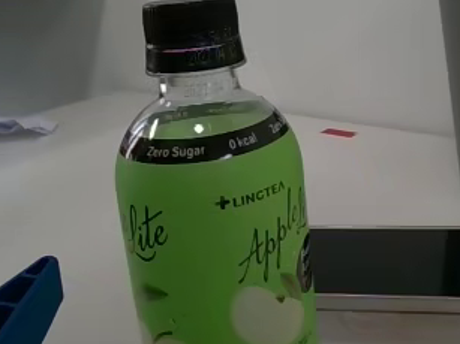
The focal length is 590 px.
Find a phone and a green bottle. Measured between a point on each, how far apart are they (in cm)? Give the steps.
Phone: pixel (400, 268), depth ≈ 33.4 cm
Green bottle: pixel (221, 290), depth ≈ 17.7 cm
Offset in the image plane ≈ 9.5 cm
Depth offset = 33.4 − 17.7 = 15.7 cm
Total distance = √(offset in the image plane² + depth offset²) = √(9.5² + 15.7²) = 18.4 cm
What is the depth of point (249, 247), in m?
0.177
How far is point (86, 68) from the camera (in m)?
1.094
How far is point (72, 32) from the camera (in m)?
1.089
